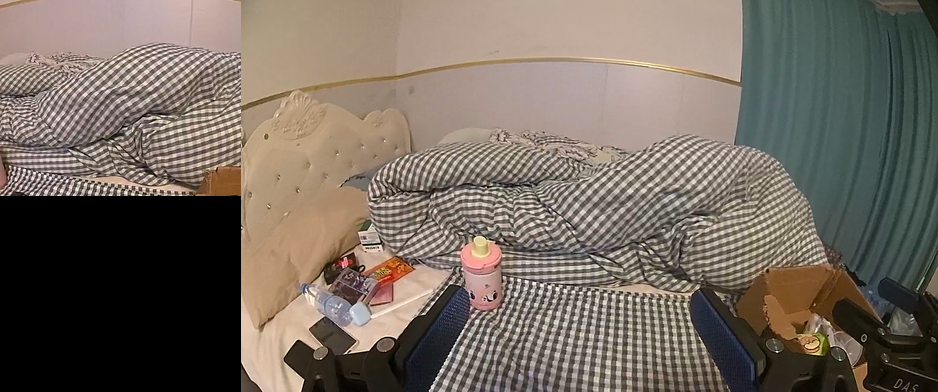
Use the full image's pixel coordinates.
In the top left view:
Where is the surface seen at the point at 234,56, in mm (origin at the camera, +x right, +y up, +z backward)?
(324, 127, -591)

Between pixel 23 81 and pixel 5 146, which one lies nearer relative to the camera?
pixel 5 146

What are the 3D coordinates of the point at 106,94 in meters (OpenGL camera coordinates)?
(-0.032, 0.008, -0.523)

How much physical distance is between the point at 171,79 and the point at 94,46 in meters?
0.981

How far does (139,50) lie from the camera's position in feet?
1.871

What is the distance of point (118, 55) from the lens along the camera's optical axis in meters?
0.564

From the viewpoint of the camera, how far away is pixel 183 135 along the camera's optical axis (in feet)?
1.677

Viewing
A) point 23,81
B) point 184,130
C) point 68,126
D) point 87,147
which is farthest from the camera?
point 23,81

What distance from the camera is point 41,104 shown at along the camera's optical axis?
58.5 centimetres

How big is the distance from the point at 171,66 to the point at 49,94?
0.312 metres

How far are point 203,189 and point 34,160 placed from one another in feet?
1.543

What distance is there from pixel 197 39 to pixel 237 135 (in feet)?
3.019

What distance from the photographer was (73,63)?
34.88 inches

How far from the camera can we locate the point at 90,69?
0.563 meters

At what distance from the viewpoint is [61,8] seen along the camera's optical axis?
137.5 centimetres

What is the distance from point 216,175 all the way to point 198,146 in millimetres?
109

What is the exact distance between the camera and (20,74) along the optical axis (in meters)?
0.710

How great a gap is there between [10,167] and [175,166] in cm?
49.0

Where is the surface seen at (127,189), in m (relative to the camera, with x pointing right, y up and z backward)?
(0.018, -0.235, -0.552)

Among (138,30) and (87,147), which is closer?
(87,147)

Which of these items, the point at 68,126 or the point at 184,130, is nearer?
the point at 184,130

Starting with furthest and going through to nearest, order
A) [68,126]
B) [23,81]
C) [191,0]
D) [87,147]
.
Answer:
[191,0] > [23,81] > [87,147] > [68,126]

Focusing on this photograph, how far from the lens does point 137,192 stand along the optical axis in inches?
21.12
